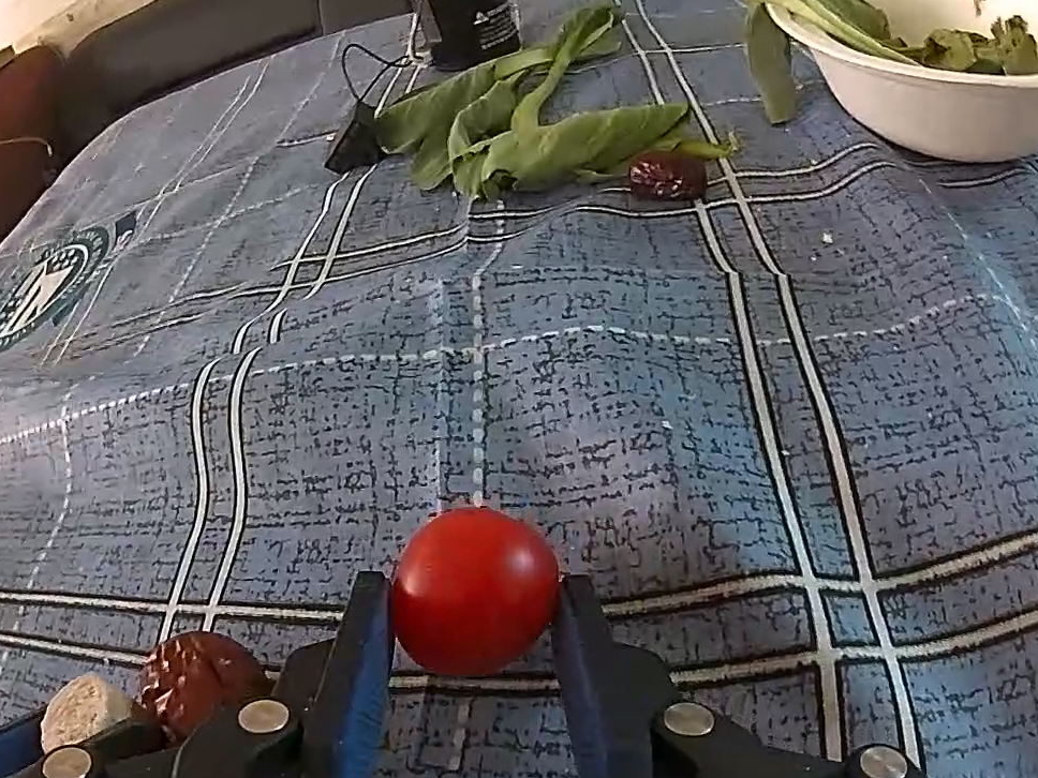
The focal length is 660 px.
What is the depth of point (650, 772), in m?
0.070
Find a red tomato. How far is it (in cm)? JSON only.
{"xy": [474, 588], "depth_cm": 11.1}
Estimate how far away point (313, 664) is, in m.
0.091
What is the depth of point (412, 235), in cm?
24.3
